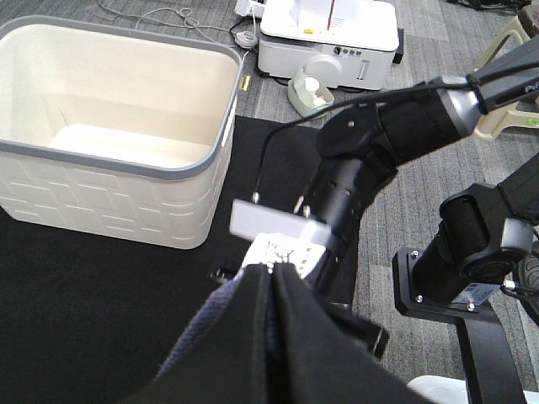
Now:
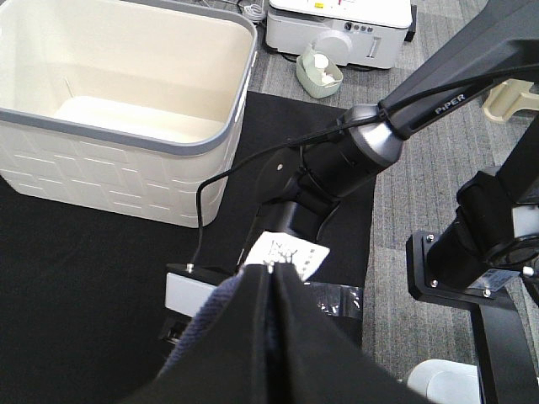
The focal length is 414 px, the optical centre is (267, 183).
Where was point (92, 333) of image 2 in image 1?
[85, 356]
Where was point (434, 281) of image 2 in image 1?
[420, 296]
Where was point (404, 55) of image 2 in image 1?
[393, 77]
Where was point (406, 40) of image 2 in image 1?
[394, 62]
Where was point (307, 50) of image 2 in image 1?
[298, 74]
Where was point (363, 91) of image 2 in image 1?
hidden
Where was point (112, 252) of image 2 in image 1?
[105, 275]
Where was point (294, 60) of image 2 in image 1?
[286, 83]
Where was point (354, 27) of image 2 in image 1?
[343, 51]
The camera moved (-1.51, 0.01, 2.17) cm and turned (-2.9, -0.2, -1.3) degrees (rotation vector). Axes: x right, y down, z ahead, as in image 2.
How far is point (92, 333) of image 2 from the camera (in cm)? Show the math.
Match in image 1: (85, 356)
Lens distortion: small
Corrected for the turn = (85, 356) rotated by (2.9, 0.2, 1.3) degrees = (87, 328)
Parallax in x = 87 - 92 = -5 px, too small to triangulate
Depth by eye ≈ 51.7 cm
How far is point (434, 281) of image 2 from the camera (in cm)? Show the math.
Match in image 1: (420, 296)
Lens distortion: small
Corrected for the turn = (420, 296) rotated by (2.9, 0.2, 1.3) degrees = (417, 277)
Parallax in x = 417 - 434 = -17 px
Pixels from centre = 417 - 267 = 150 px
Depth = (focal length * move right - pixels from centre * move ahead) / parallax = (414 * (-1.51) - 150 * 2.17) / (-17) = (-625.14 - 325.5) / (-17) = -950.64 / (-17) = 55.9 cm
